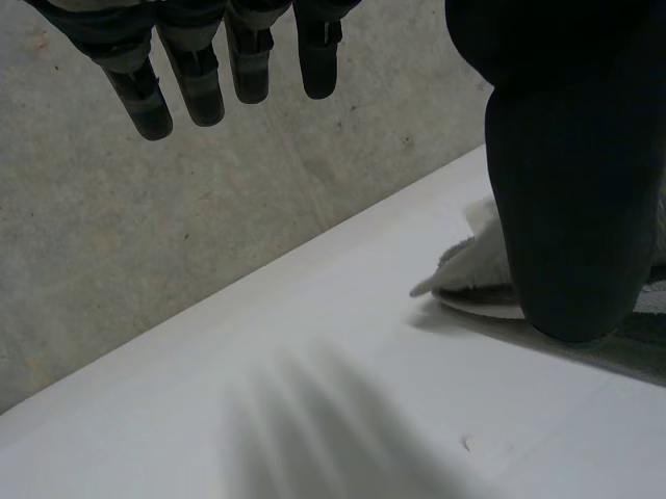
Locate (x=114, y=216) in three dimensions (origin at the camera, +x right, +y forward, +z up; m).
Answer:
(-0.315, 0.584, 0.052)

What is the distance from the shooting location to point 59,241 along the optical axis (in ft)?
1.844

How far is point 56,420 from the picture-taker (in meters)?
0.451

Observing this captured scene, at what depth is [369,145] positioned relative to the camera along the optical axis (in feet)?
2.370

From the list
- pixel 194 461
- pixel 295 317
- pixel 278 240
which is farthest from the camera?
pixel 278 240

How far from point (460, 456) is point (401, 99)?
65.8 centimetres

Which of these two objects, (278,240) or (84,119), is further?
(278,240)

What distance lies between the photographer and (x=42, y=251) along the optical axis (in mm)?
556

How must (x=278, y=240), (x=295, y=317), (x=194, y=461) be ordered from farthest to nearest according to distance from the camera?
(x=278, y=240) → (x=295, y=317) → (x=194, y=461)

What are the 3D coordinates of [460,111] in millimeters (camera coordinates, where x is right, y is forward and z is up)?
(244, 787, 274)

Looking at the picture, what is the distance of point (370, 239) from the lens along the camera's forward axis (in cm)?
56.5

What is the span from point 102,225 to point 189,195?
0.128 m

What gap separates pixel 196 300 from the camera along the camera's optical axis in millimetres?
640

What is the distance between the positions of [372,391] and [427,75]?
0.653 metres

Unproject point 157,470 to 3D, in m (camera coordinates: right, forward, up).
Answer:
(-0.126, 0.289, -0.155)

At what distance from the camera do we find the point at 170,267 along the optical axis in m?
0.621

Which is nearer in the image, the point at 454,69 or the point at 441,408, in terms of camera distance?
the point at 441,408

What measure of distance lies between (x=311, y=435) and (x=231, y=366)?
158mm

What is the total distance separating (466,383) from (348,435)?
3.06 inches

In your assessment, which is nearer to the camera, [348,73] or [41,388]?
[41,388]

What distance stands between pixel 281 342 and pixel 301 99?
0.436 metres

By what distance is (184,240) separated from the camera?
624mm

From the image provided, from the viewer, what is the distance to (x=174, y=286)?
0.626 metres
